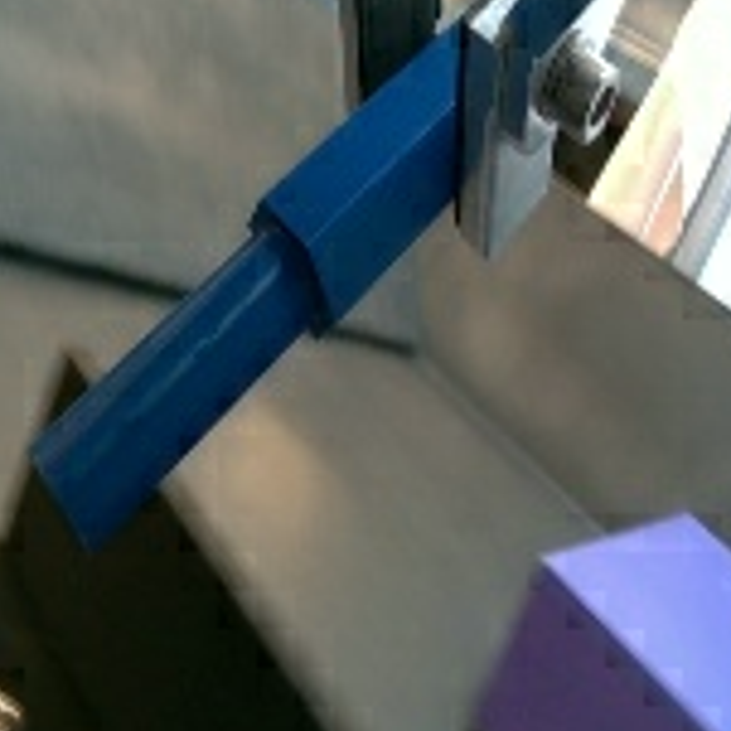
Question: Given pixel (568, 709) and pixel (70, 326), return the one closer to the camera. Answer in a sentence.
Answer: That would be pixel (568, 709).

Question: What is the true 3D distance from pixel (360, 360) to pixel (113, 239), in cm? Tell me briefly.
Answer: Around 19.4 cm.

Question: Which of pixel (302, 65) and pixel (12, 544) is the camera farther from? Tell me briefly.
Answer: pixel (302, 65)

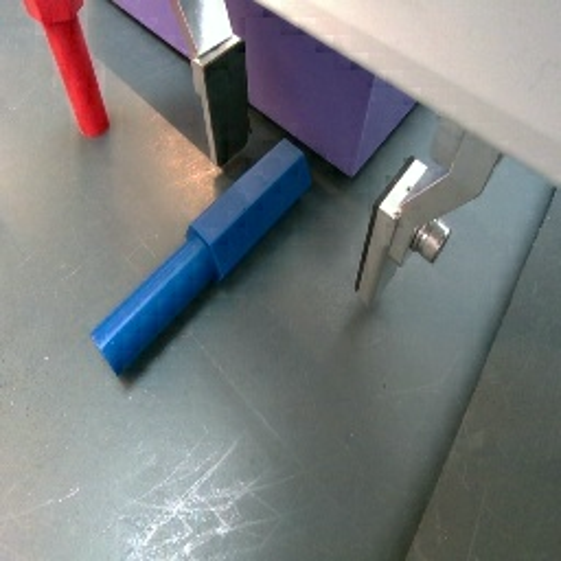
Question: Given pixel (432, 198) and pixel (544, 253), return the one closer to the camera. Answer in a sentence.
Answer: That would be pixel (432, 198).

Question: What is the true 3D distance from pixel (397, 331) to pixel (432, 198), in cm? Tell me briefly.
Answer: Around 5.0 cm.

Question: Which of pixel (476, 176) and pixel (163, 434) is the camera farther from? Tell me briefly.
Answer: pixel (163, 434)

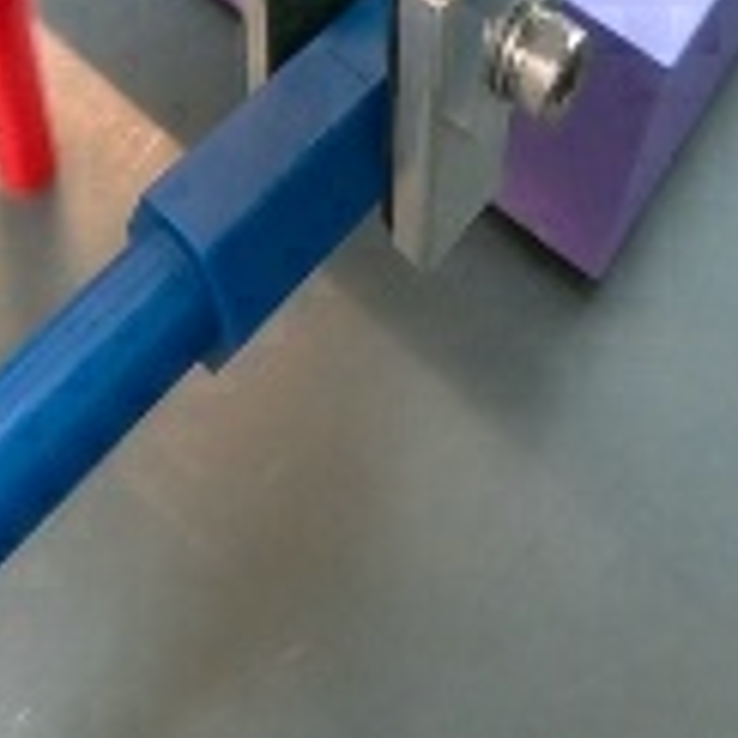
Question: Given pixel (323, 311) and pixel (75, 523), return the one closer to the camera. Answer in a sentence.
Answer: That would be pixel (75, 523).

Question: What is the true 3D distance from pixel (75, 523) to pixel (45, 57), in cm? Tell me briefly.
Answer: Around 10.5 cm.

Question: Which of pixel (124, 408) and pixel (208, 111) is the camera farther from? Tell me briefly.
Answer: pixel (208, 111)

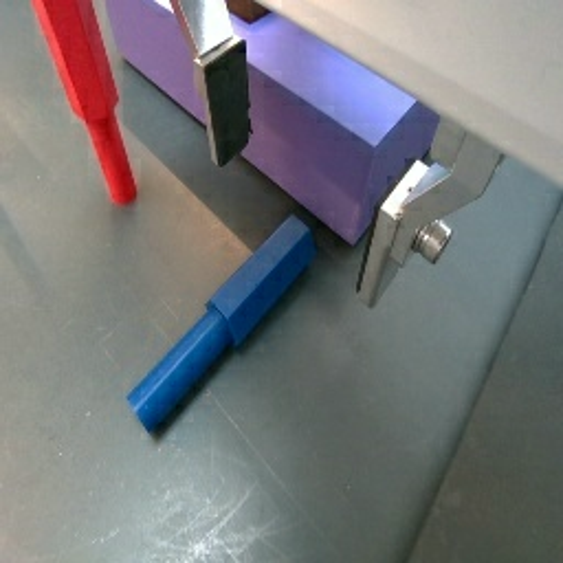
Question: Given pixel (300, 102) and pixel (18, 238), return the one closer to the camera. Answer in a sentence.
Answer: That would be pixel (300, 102).

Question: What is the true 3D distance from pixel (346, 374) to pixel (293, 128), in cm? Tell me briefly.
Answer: Around 9.5 cm.

